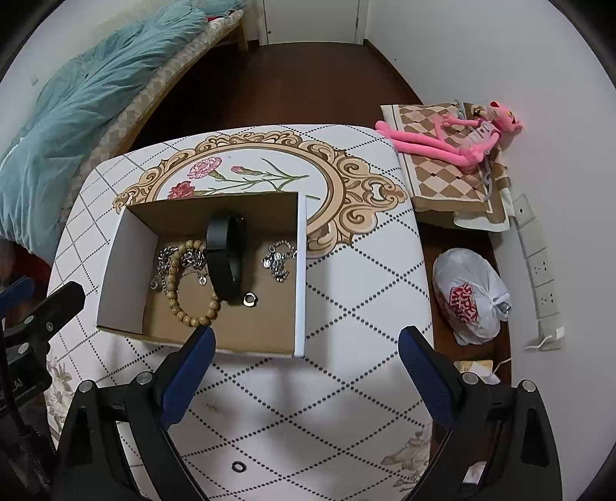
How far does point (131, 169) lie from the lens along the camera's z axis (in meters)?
0.292

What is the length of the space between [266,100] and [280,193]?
119.2 centimetres

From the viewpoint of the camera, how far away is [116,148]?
1.301 feet

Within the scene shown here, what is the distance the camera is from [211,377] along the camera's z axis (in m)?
0.191

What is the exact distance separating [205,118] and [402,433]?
1382 millimetres

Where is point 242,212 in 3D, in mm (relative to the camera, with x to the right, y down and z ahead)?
(-56, -43, 199)

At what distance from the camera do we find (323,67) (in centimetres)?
120.4

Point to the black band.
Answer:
(225,262)

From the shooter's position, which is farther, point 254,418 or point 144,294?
point 144,294

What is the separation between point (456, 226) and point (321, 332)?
0.585 metres

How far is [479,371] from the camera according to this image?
46.4 centimetres

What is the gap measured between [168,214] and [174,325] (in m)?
0.109

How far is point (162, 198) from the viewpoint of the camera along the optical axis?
266 millimetres

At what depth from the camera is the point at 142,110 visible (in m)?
0.446

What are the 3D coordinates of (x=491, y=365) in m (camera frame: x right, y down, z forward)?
(0.530, 0.298, 0.478)

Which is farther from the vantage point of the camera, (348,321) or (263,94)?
(263,94)

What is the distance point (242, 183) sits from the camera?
0.880 ft

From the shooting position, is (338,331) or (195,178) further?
(195,178)

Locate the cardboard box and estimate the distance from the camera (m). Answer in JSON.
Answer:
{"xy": [200, 285], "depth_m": 0.222}
